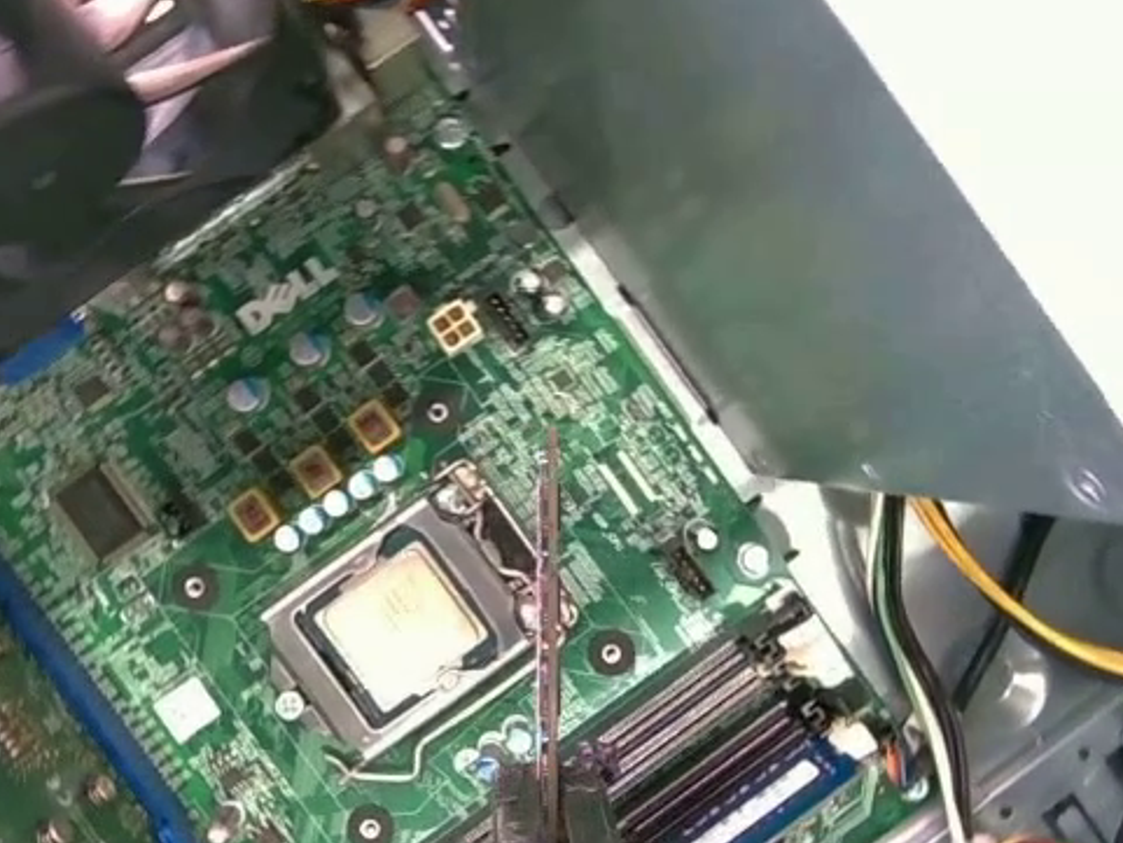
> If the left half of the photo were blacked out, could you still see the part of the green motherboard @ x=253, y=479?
no
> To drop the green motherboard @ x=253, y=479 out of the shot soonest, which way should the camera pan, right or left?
right
